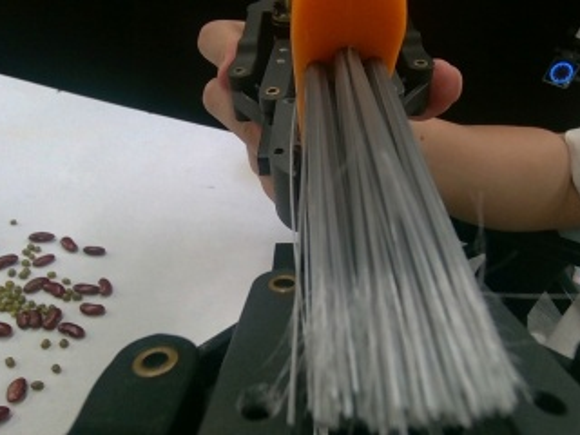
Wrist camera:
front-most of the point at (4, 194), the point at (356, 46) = point at (356, 46)
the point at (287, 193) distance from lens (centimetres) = 12.5
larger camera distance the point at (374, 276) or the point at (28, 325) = point at (28, 325)
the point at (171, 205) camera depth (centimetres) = 38.1
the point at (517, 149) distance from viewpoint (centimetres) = 31.2
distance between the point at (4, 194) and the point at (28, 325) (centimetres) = 15.3
